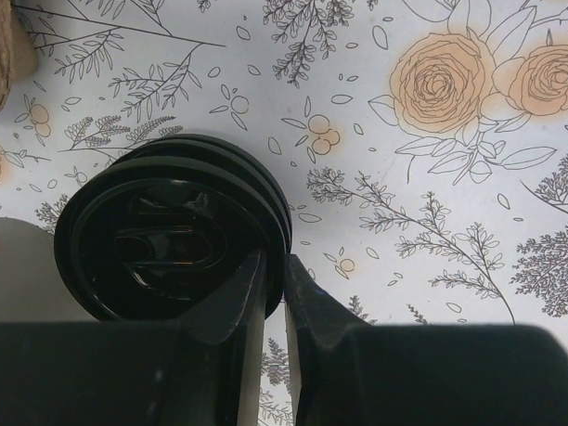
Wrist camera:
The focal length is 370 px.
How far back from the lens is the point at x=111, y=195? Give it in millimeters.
126 millimeters.
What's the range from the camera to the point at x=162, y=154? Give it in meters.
0.137 meters.
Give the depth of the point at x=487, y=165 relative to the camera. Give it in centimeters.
15.8 centimeters.
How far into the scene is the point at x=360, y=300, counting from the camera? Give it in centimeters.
19.4 centimeters.
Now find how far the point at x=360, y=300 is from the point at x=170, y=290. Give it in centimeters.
9.8 centimeters.
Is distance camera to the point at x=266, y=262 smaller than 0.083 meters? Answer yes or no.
No.
